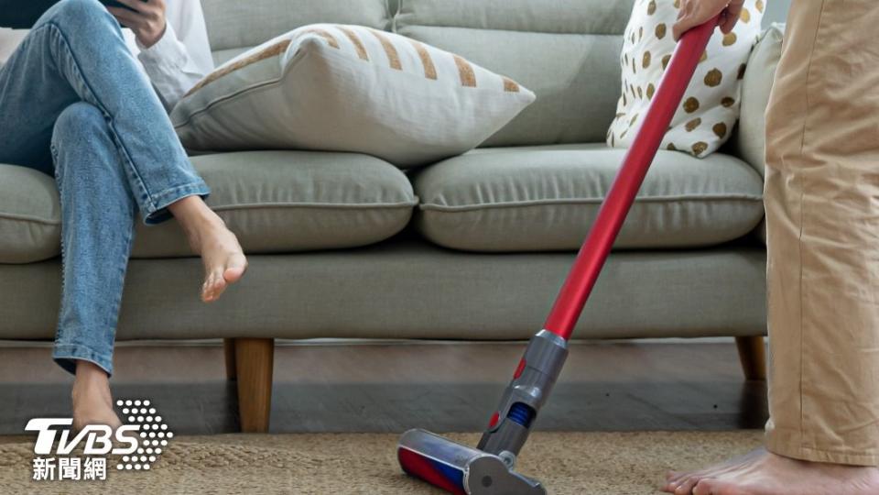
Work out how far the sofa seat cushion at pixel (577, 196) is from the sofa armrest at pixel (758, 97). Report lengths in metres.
About 0.405 metres.
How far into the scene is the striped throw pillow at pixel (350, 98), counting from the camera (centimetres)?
About 270.4 centimetres.
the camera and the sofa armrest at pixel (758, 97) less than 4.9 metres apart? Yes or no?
Yes.
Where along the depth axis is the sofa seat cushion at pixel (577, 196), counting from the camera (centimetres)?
About 273.8 centimetres.
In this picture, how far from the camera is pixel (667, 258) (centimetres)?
About 279.8 centimetres.
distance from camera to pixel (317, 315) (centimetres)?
About 271.5 centimetres.
